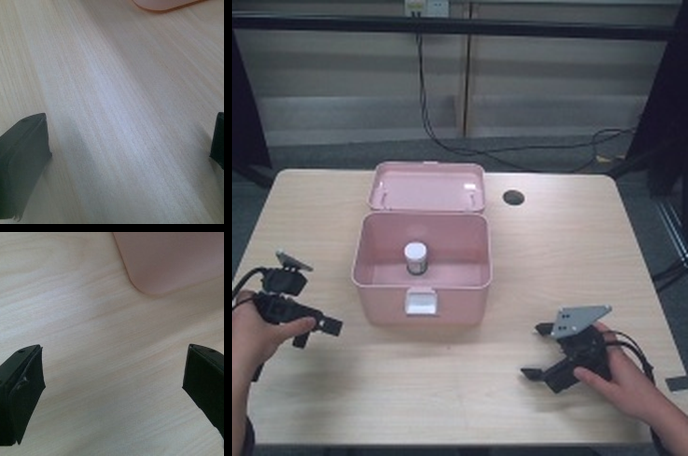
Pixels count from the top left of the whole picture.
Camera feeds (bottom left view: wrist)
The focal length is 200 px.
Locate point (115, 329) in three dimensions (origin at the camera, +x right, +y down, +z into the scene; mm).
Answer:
(2, -12, 169)

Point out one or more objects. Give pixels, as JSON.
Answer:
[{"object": "box", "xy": [195, 260]}]

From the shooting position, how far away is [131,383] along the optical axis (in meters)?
0.17

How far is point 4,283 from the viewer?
14.2 centimetres

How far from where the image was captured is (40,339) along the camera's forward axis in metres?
0.15

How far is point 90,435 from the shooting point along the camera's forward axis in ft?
0.52

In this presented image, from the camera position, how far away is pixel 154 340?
0.592 feet

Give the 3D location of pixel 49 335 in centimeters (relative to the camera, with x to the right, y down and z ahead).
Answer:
(-4.8, -0.7, 15.1)

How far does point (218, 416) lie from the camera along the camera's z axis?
0.08 meters

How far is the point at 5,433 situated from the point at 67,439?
0.10 metres

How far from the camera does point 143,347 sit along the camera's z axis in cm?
17.7

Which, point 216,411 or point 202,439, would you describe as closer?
point 216,411

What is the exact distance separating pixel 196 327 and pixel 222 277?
6.0cm

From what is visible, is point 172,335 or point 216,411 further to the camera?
point 172,335

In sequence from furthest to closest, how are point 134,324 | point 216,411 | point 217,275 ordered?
point 217,275 → point 134,324 → point 216,411

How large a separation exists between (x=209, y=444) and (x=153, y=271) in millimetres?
163

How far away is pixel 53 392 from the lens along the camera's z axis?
0.15m

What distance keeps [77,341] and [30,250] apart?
0.08 meters
